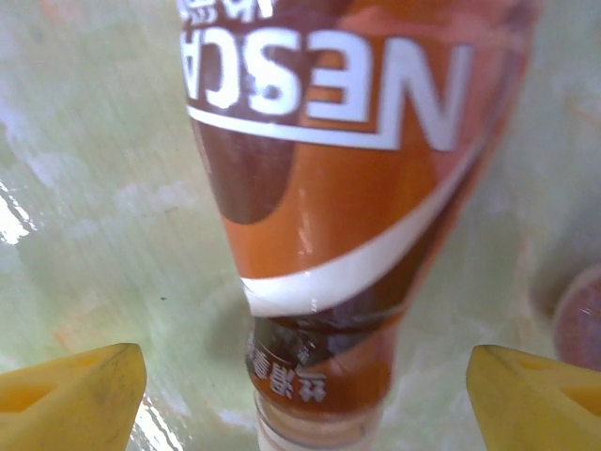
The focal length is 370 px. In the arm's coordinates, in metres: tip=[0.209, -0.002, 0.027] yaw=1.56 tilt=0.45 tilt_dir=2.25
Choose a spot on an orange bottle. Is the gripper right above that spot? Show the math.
Orange bottle: pixel (347, 188)
Spot straight below the gripper: (304, 340)
Error right in the image ≈ -0.007 m (measured in the arm's xy plane; from this camera angle, the point appears right of the landing spot)
Error up in the image ≈ 0.044 m
Image right, in the arm's axes = (cos(yaw), sin(yaw)) = (cos(1.56), sin(1.56)) = (0.011, 1.000)
Image up, in the arm's axes = (-sin(yaw), cos(yaw)) = (-1.000, 0.011)
Move = error right · image right + error up · image up = -0.007 · (0.011, 1.000) + 0.044 · (-1.000, 0.011) = (-0.044, -0.007) m
Goal = tip + move = (0.209, -0.002) + (-0.044, -0.007) = (0.165, -0.009) m
Length of the move = √((-0.044)² + (-0.007)²) = 0.045 m
Lined up (within 0.02 m)? 0.045 ≥ 0.02, so no
